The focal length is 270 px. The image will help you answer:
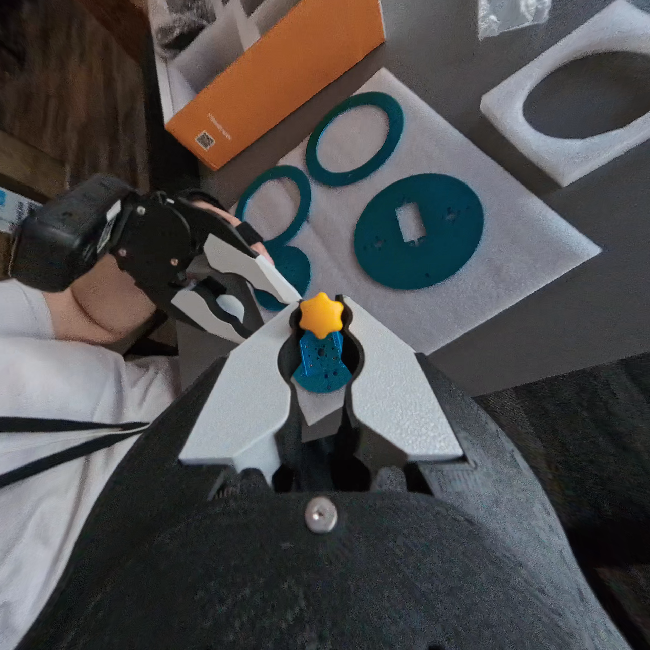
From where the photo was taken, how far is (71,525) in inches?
9.85

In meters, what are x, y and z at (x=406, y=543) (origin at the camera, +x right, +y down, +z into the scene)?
(0.014, 0.037, 0.047)

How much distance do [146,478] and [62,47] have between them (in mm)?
5718

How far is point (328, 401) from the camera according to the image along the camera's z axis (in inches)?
10.57

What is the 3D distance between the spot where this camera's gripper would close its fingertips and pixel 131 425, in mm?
302

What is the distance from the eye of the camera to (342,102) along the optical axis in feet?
1.100

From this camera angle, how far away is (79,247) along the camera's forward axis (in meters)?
0.146

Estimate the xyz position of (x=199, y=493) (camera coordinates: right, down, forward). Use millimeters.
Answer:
(-26, 35, 57)

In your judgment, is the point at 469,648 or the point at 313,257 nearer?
the point at 469,648

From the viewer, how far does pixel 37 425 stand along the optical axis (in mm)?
272

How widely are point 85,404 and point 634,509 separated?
3.616 feet

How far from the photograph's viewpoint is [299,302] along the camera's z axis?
0.126m

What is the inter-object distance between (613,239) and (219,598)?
0.989ft

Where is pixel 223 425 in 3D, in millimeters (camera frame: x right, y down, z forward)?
(-26, 26, 71)

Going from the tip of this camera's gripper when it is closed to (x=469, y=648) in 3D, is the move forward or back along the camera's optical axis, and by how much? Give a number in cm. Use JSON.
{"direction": "back", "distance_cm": 11.6}

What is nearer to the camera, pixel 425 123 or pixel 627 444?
pixel 425 123

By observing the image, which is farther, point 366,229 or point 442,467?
point 366,229

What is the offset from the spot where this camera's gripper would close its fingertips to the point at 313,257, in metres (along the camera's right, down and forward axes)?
(-0.011, -0.064, 0.157)

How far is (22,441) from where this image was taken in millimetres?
262

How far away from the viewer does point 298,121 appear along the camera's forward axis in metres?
0.368

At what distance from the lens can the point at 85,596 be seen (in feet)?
0.144

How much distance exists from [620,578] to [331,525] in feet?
3.400

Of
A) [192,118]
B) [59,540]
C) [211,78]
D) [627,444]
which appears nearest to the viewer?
[59,540]

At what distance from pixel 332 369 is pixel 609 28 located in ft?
1.200

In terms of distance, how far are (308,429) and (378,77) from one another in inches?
16.07

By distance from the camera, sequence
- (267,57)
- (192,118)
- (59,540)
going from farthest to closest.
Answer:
(192,118), (267,57), (59,540)

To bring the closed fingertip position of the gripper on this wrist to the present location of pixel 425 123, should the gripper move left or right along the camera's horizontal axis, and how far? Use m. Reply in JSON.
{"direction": "right", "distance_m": 0.106}
